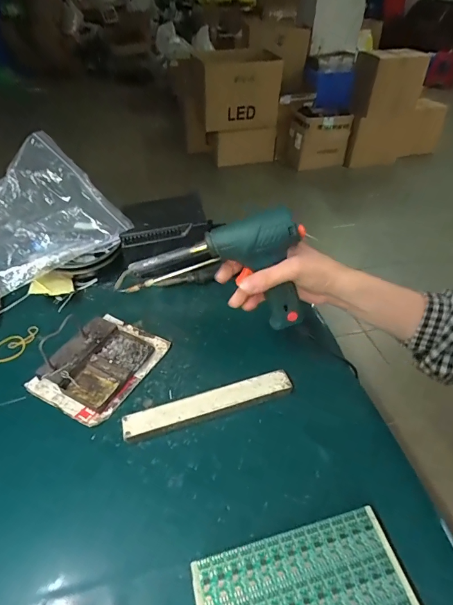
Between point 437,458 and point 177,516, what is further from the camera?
point 437,458

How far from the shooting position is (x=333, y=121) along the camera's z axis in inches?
99.07

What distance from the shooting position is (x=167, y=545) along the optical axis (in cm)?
34.3

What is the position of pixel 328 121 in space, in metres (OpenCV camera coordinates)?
(0.681, -1.205, 2.465)

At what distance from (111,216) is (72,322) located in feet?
0.567

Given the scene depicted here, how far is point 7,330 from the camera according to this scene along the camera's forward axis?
0.537m

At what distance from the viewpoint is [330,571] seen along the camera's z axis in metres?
0.302

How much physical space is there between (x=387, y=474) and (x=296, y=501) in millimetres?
99

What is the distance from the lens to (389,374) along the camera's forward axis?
1.045 meters

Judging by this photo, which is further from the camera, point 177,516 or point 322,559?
point 177,516

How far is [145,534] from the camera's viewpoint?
1.145 feet

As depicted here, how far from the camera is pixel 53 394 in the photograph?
45.6 centimetres

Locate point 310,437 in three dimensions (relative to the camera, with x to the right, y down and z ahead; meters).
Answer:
(0.094, 0.151, 0.417)

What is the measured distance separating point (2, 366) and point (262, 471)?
0.361 meters

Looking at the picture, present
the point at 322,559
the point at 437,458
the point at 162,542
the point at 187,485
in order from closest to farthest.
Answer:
the point at 322,559 → the point at 162,542 → the point at 187,485 → the point at 437,458

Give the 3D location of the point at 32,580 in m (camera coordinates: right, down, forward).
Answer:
(-0.167, 0.239, 0.319)

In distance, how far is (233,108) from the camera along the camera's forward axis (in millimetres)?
2453

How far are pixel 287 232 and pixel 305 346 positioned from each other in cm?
18.7

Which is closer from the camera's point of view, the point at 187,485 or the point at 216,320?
the point at 187,485

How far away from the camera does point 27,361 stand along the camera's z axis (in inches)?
19.55

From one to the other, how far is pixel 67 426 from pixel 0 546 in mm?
120

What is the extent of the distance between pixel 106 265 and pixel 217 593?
1.518ft

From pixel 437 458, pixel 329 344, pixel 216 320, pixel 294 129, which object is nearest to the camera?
pixel 329 344
